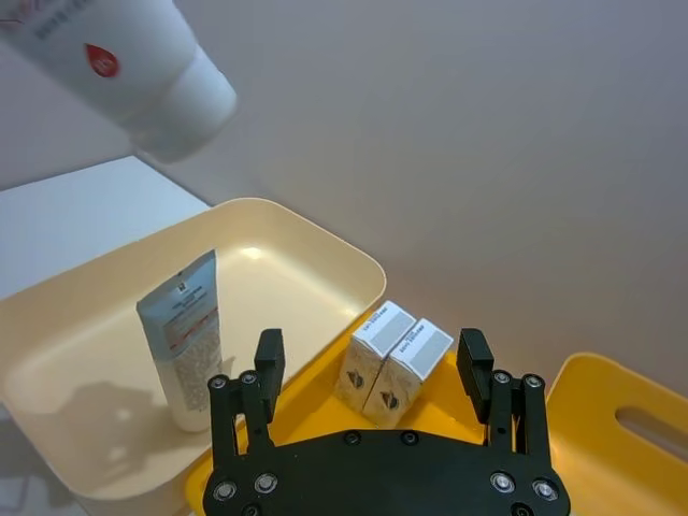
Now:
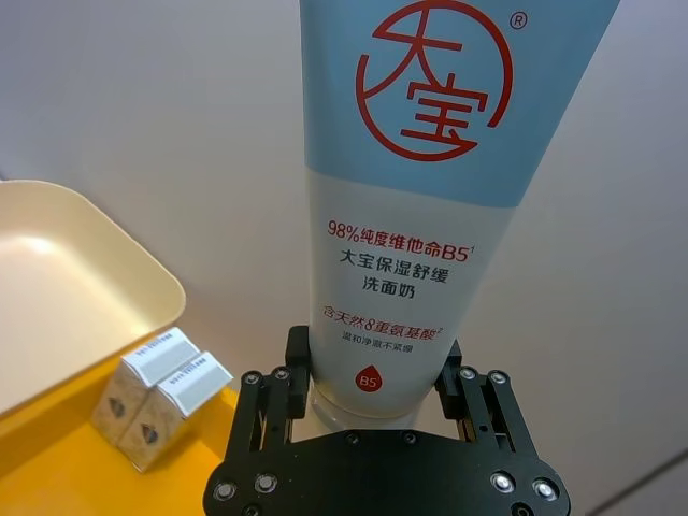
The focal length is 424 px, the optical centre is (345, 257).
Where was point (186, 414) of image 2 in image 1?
[422, 378]
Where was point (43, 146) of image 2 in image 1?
[236, 168]
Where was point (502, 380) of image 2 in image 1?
on the gripper
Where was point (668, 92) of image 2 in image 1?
out of view
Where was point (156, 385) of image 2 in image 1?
[388, 355]
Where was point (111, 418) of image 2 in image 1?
[352, 389]
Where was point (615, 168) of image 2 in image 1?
out of view
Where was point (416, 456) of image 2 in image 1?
on the gripper
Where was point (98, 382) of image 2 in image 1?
[336, 358]
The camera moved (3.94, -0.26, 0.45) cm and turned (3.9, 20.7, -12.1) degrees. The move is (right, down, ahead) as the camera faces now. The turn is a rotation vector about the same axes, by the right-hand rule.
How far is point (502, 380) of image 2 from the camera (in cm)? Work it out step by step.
Match in image 1: it moves with the camera, so can't triangulate
Depth ≈ 14.7 cm
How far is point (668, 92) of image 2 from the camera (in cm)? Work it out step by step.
Match in image 1: out of view, so can't triangulate
Depth ≈ 25.6 cm
